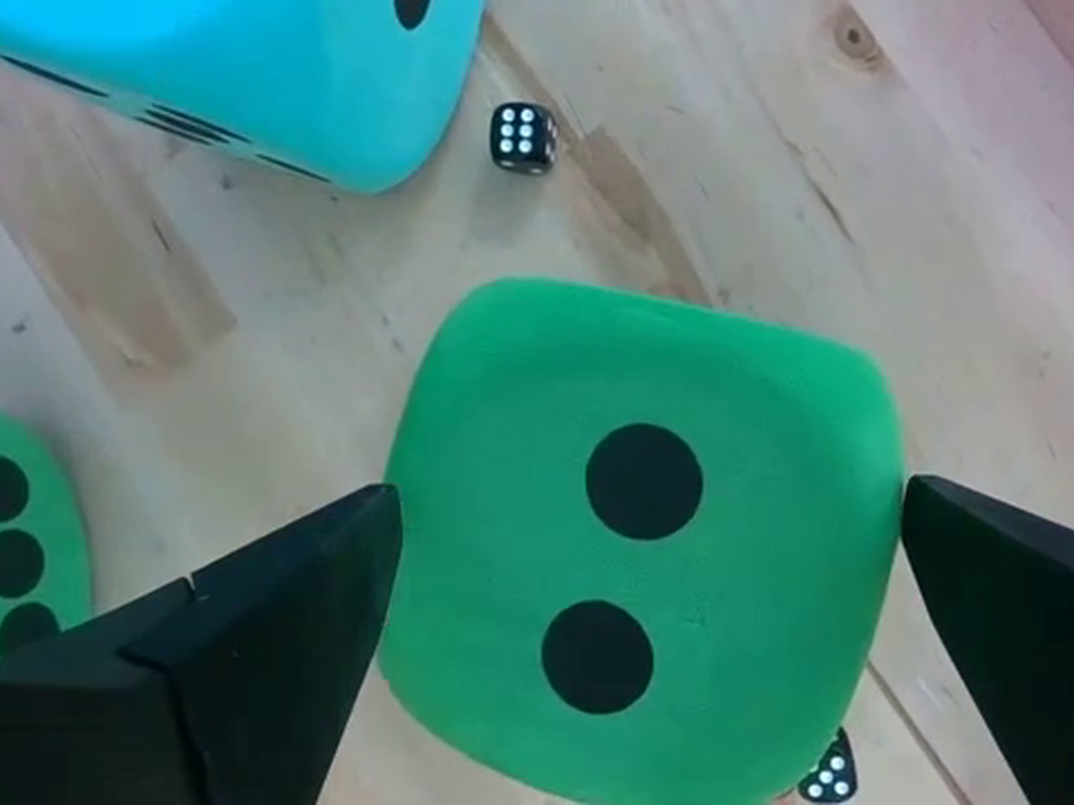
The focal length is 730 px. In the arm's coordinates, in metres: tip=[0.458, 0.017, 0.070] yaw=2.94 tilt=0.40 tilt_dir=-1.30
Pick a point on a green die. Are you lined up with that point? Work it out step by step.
Green die: at (645, 470)
Spot straight below the gripper: (672, 524)
Error right in the image ≈ -0.004 m
Error up in the image ≈ 0.008 m
Image right, in the arm's axes = (cos(yaw), sin(yaw)) = (cos(2.94), sin(2.94)) = (-0.980, 0.200)
Image up, in the arm's axes = (-sin(yaw), cos(yaw)) = (-0.200, -0.980)
Move = error right × image right + error up × image up = -0.004 × (-0.980, 0.200) + 0.008 × (-0.200, -0.980) = (0.002, -0.009) m
Target = tip + move = (0.458, 0.017) + (0.002, -0.009) = (0.460, 0.008) m
Distance to move = √(0.002² + (-0.009)²) = 0.009 m
Lined up (within 0.02 m)? 0.009 < 0.02, so yes
